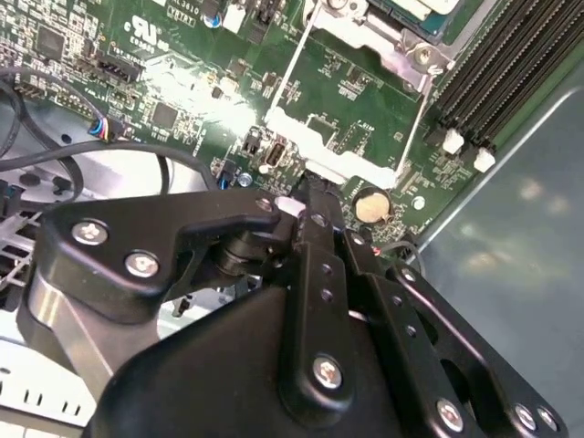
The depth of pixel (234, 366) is 0.06 meters.
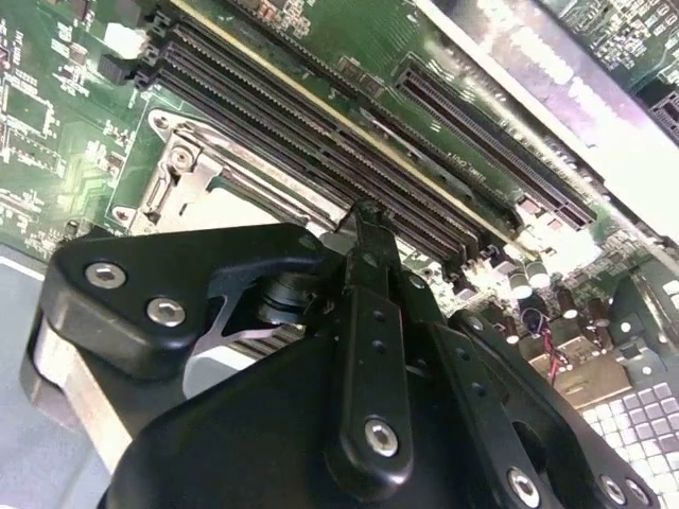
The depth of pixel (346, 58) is 0.13 meters.
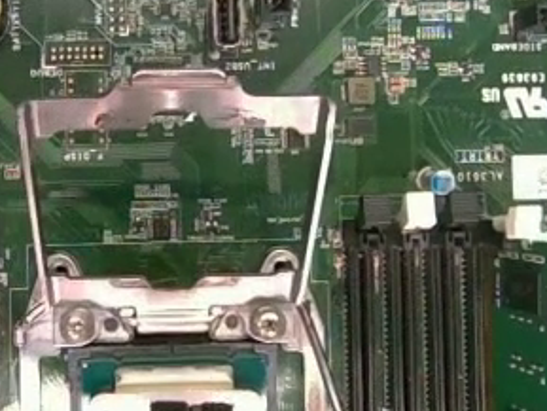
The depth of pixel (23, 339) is 0.18 meters.
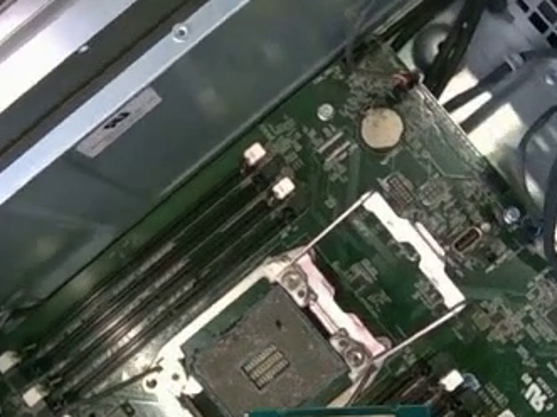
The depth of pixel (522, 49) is 0.34 meters.
